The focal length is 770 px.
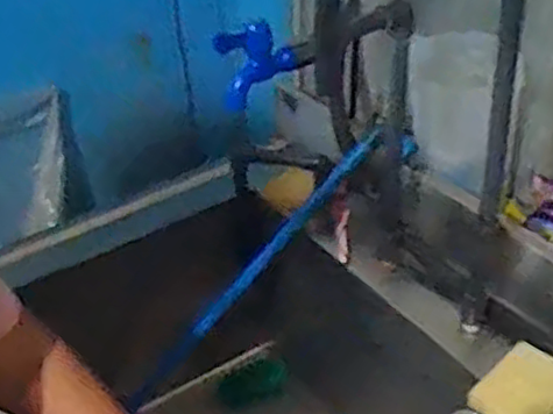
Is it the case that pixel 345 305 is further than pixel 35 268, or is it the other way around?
pixel 345 305

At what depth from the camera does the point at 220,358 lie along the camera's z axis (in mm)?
1349

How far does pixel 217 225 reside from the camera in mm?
1164

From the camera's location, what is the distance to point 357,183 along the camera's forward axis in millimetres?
1074

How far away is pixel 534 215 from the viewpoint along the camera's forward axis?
1.018 metres

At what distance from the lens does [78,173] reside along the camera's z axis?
123.3 cm

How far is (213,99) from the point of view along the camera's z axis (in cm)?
123.4

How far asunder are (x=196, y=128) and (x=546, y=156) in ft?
1.759

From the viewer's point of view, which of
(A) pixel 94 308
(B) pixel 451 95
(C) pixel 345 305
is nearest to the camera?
(B) pixel 451 95

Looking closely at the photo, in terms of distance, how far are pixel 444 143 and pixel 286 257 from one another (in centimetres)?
44.6

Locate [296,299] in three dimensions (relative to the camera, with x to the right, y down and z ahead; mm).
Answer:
(35, 167, 1384)

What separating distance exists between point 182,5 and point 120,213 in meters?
0.325

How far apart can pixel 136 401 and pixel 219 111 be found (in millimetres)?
480

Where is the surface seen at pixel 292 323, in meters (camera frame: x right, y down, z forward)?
(0.029, 0.213, 1.397)

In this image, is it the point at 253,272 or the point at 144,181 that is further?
the point at 144,181

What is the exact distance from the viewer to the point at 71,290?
1.053 metres

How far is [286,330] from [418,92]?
22.68 inches

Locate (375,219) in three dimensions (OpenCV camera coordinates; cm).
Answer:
(13.1, 1.7, 103.5)

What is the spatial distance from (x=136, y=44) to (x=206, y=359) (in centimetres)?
55.1

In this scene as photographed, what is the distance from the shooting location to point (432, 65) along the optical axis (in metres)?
0.972

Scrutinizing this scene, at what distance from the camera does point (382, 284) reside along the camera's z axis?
103.7 centimetres

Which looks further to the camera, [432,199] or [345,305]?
[345,305]

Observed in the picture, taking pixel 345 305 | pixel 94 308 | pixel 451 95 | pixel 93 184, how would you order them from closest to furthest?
pixel 451 95, pixel 94 308, pixel 93 184, pixel 345 305
